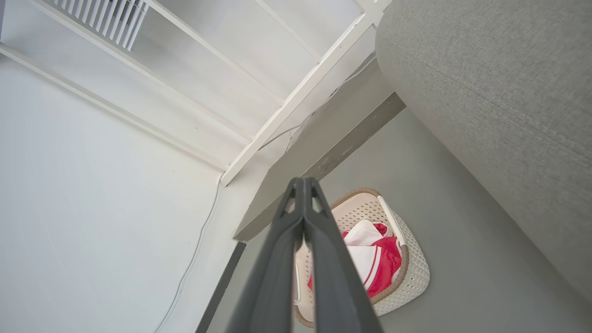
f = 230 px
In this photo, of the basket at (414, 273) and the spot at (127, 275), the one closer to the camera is the basket at (414, 273).
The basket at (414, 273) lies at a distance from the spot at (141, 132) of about 96 cm.
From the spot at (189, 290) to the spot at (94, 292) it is 33 cm.
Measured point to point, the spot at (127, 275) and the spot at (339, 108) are 102 cm apart.
